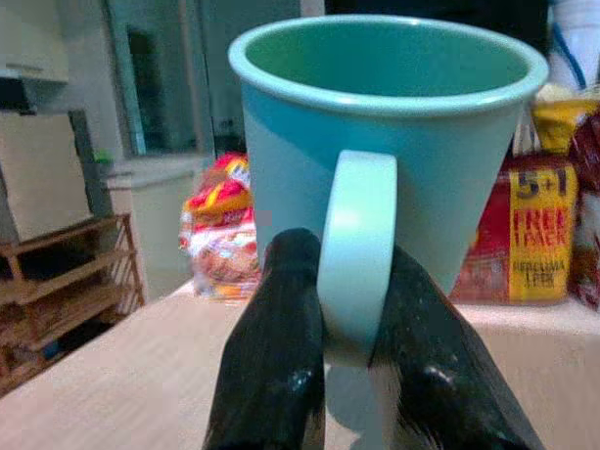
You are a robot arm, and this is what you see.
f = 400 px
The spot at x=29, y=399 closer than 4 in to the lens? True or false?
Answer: False
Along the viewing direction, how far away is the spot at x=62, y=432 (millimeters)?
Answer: That's 234 mm.
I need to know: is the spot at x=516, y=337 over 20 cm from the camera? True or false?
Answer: True
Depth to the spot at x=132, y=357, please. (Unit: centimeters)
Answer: Somewhere near 30.8 cm.
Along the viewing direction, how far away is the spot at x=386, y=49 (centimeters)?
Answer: It's about 14.5 cm away.
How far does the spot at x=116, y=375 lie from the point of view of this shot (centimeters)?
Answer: Roughly 28.8 cm from the viewpoint.
